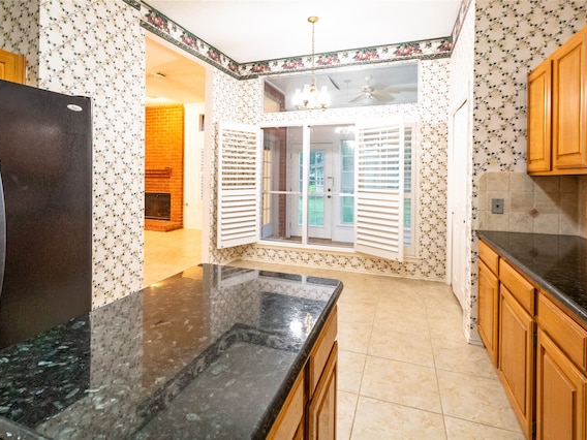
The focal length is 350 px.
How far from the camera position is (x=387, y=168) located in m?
4.29

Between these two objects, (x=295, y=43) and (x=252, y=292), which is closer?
(x=252, y=292)

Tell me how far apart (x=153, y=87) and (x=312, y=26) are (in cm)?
368

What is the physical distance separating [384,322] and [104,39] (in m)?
3.51

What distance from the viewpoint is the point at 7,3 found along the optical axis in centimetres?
267

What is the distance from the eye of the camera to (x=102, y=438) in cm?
51

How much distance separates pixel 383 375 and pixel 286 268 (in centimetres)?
282

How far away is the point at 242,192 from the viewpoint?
499 centimetres

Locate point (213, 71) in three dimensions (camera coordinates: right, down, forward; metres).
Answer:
(-1.08, -1.99, 4.64)

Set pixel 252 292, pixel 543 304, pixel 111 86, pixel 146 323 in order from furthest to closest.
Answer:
pixel 111 86, pixel 543 304, pixel 252 292, pixel 146 323

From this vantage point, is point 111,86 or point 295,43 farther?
point 295,43

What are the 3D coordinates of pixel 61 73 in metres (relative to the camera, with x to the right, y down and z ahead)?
(-1.80, -1.13, 2.64)

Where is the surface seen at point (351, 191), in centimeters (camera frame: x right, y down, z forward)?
(102, -50, 619)

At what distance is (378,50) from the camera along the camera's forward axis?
4555mm

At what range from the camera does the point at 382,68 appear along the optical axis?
184 inches

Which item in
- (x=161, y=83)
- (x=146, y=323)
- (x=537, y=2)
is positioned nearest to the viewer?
(x=146, y=323)

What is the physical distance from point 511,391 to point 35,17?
3933mm

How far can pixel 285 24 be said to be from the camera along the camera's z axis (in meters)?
3.89

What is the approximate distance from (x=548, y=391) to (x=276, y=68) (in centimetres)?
478

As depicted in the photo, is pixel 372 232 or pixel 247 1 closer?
pixel 247 1

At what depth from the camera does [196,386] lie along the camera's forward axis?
0.67 m

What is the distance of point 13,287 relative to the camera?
187 centimetres

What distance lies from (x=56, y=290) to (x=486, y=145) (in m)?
3.14
